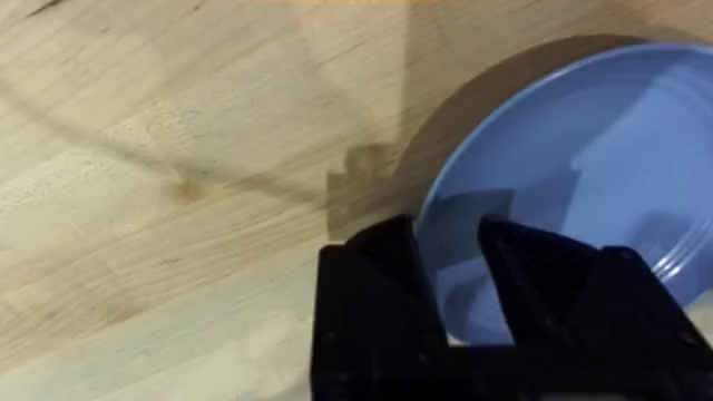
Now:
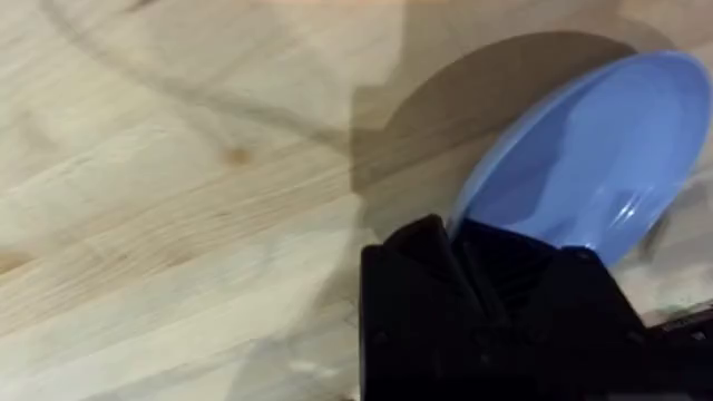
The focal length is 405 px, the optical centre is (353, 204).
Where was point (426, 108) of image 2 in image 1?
[412, 130]
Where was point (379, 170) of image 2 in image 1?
[359, 205]
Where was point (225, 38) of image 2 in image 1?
[160, 48]
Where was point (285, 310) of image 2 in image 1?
[254, 370]
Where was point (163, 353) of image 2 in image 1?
out of view
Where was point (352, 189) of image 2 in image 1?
[328, 229]
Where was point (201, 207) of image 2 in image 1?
[143, 254]
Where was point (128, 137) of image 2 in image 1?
[47, 171]
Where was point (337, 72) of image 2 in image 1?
[301, 89]
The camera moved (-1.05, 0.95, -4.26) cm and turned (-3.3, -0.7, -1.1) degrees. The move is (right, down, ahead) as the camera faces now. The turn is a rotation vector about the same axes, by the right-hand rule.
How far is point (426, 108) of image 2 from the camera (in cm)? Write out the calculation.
In image 1: (412, 130)
Lens distortion: small
Without the rotation = (412, 130) rotated by (3.3, 0.7, 1.1) degrees = (419, 107)
Shift in x = 419 - 426 = -7 px, too small to triangulate
Estimated depth ≈ 22.9 cm
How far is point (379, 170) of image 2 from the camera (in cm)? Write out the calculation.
In image 1: (359, 205)
Lens distortion: small
Without the rotation = (359, 205) rotated by (3.3, 0.7, 1.1) degrees = (364, 182)
Shift in x = 364 - 379 = -15 px
Pixels from centre = 364 - 353 = 11 px
Depth = (focal length * move right - pixels from centre * move ahead) / shift = (405 * (-1.05) - 11 * (-4.26)) / (-15) = (-425.25 - (-46.86)) / (-15) = -378.39 / (-15) = 25.2 cm
